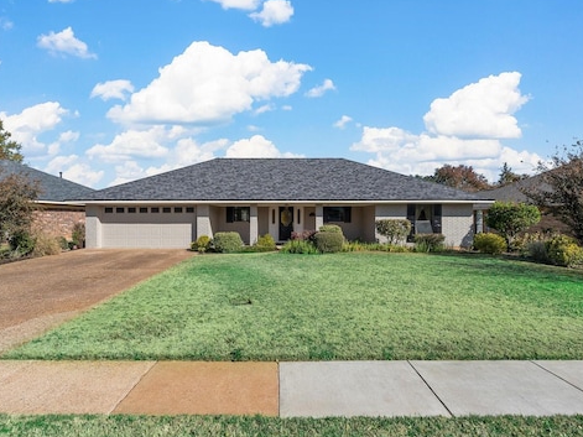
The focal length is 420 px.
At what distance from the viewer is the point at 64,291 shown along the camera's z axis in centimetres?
1078

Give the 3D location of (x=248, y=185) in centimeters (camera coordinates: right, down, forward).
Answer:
(-252, -193, 2455)

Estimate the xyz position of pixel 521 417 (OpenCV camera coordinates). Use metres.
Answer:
(2.22, 1.93, 4.16)

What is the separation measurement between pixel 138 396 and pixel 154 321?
3158mm

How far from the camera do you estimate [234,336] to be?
22.0 feet

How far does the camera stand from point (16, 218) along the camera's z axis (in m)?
16.8

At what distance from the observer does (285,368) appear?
543 cm

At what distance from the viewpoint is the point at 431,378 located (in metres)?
5.13

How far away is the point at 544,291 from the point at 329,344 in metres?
7.32

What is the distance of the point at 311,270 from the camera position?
14367 millimetres

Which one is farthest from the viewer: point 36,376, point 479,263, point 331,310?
point 479,263

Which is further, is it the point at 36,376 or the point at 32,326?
the point at 32,326

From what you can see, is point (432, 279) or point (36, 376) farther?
point (432, 279)

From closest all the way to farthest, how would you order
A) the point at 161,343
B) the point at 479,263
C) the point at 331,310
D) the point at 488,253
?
1. the point at 161,343
2. the point at 331,310
3. the point at 479,263
4. the point at 488,253

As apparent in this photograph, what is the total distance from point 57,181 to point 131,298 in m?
24.4

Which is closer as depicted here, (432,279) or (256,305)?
(256,305)

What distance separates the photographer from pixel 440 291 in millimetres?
10591

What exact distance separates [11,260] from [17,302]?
9535 mm

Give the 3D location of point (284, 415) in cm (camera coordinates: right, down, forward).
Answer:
(-7, 194, 417)

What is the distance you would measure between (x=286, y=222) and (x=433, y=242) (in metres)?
8.47

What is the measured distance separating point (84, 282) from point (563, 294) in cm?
1271

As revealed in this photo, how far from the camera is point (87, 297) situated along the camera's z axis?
32.7 ft

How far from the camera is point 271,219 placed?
82.9ft
